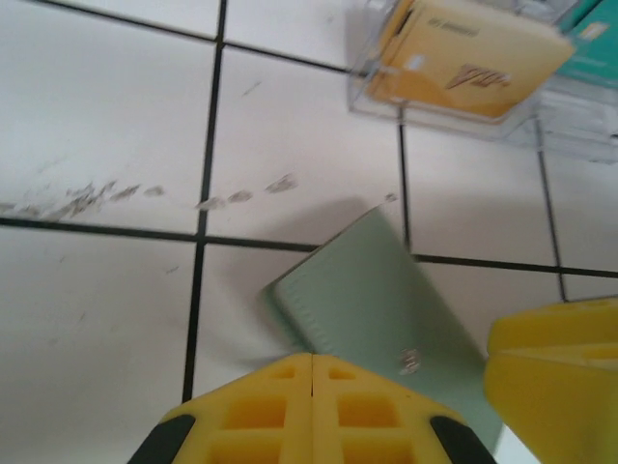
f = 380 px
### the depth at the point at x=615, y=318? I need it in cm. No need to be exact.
14 centimetres

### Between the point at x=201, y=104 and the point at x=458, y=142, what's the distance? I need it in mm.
143 millimetres

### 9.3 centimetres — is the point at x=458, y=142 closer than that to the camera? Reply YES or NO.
NO

